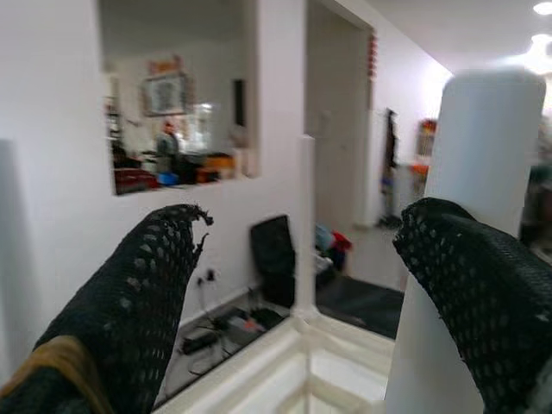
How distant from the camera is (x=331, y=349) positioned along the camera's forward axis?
72.6 cm

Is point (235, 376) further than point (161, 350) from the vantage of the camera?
Yes

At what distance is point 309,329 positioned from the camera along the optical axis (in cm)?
75.4

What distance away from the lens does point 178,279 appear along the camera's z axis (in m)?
0.079

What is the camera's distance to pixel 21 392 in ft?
0.197

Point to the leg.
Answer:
(474, 147)

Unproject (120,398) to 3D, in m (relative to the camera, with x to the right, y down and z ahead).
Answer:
(-0.031, 0.040, 0.071)

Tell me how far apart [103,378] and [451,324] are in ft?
0.243

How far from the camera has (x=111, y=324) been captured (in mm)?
71

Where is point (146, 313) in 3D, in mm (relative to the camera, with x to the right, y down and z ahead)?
(-26, 23, 71)

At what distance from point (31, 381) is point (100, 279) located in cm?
2.0

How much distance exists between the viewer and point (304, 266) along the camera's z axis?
0.708 metres

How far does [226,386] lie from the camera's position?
590 millimetres

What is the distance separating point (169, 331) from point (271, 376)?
2.024 feet

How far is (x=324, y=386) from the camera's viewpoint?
0.597 meters

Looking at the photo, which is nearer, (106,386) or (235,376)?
(106,386)
